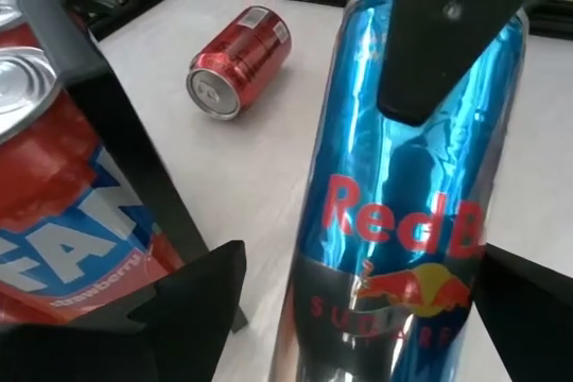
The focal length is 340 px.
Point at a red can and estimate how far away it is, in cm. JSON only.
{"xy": [236, 67], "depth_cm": 30.7}
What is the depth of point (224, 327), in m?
0.09
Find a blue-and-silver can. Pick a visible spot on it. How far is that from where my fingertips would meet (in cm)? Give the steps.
Where the fingertips would meet: at (352, 254), depth ≈ 11.0 cm
Blue-and-silver can: at (388, 254), depth ≈ 7.9 cm
Ahead = object depth − fingertip depth = 7.9 − 11.0 = -3.1 cm
Right of the fingertips ≈ 0.6 cm
Down from the fingertips ≈ -0.5 cm
Straight-line distance = √(ahead² + right² + down²) = √((-3.1)² + 0.6² + (-0.5)²) = 3.2 cm
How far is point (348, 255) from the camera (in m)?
0.08
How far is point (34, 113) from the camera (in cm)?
9.1
